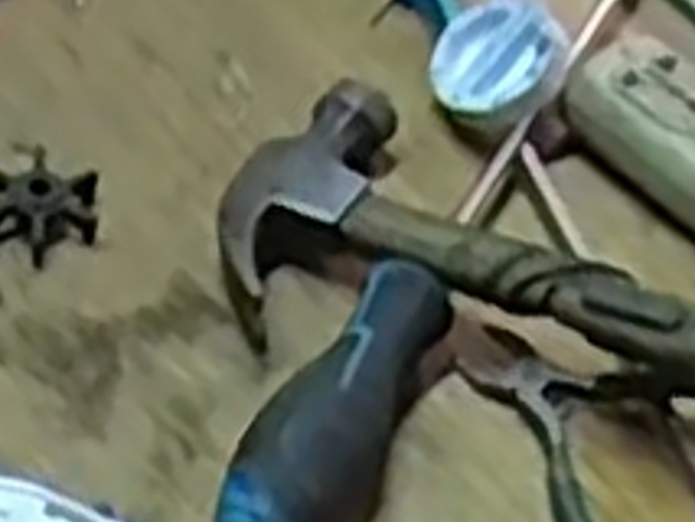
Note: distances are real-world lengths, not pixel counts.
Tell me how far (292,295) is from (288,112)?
0.08m

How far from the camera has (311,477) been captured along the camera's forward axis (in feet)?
1.81

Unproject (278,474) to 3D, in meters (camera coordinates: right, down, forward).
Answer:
(-0.019, 0.058, 0.550)

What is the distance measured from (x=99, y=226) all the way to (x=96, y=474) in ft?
0.31

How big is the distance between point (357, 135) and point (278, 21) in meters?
0.09

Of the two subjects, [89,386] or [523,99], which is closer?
[89,386]

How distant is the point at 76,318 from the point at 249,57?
0.455 ft

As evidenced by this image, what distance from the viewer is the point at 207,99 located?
2.269 ft

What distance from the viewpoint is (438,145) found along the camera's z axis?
695 mm

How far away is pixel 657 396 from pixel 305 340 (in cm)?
10.6

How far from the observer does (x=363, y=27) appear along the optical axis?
2.404ft

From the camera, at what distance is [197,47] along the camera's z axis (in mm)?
708

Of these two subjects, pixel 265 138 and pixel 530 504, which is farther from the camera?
pixel 265 138

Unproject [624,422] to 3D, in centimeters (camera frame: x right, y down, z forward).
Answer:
(8.2, 4.8, 62.4)

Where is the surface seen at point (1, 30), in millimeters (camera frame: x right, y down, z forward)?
(-121, -81, 702)

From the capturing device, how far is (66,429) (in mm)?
588

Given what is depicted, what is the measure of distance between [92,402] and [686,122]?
0.22 metres

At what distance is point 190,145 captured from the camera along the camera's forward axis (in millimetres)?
677

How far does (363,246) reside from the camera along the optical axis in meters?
0.63

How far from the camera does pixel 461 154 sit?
2.282 feet
